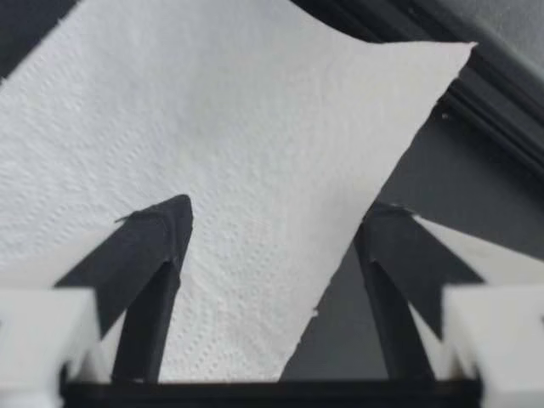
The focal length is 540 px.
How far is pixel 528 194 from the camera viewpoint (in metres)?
0.249

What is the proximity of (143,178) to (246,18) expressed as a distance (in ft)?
0.252

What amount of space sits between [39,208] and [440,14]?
0.184m

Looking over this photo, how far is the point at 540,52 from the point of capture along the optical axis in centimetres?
25.2

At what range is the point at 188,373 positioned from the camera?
0.652ft

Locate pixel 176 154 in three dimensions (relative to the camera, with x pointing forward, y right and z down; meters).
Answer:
(0.204, -0.035, -0.022)

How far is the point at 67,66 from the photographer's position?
19.6 centimetres

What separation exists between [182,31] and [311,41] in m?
0.052

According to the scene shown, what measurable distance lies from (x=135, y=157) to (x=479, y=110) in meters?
0.151

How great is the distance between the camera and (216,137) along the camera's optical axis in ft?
0.685

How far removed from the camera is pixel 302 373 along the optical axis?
0.696ft

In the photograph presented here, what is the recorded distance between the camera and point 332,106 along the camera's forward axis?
0.730ft

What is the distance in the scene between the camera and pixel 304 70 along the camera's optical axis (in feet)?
0.723

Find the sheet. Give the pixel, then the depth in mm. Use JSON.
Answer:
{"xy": [255, 153], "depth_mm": 212}

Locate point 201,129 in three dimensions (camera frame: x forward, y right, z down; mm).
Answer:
(208, -26, -32)
